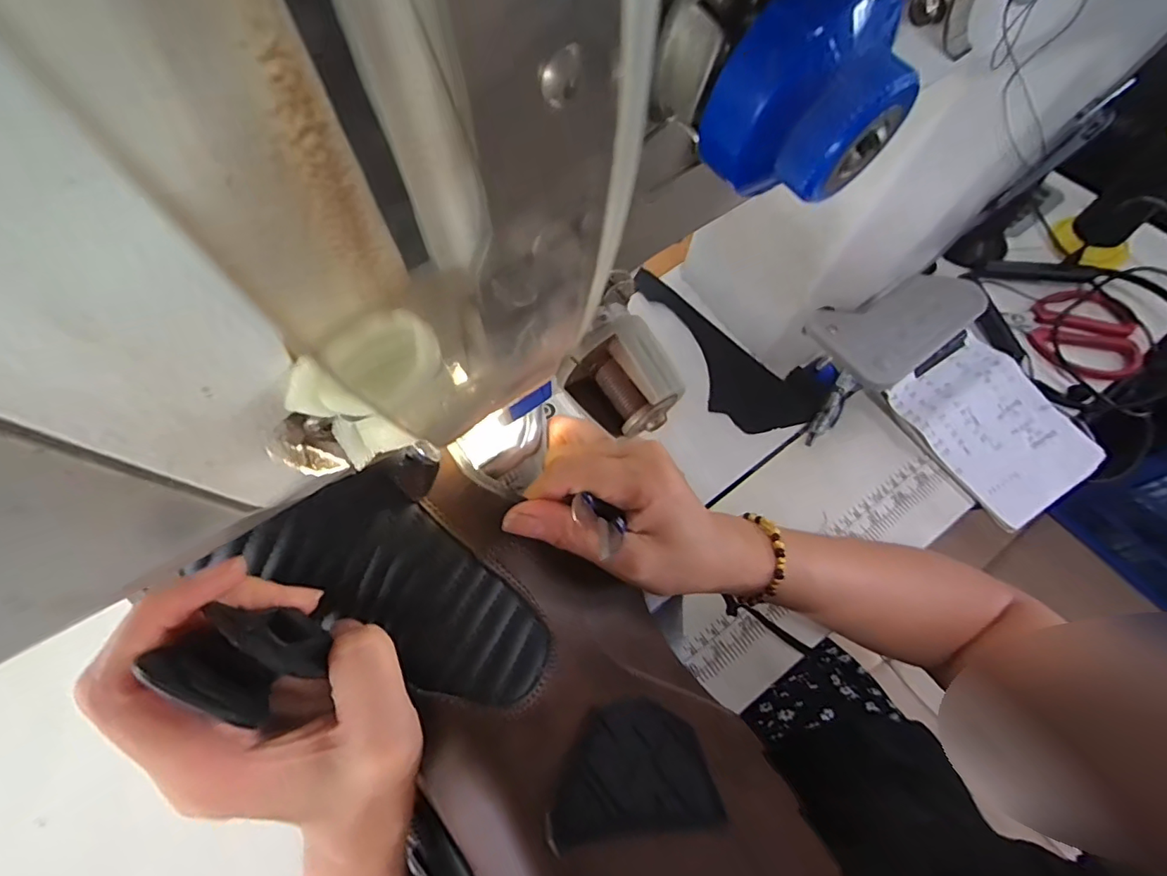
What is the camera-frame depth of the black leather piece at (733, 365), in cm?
45.7
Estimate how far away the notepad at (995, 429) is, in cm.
42.1
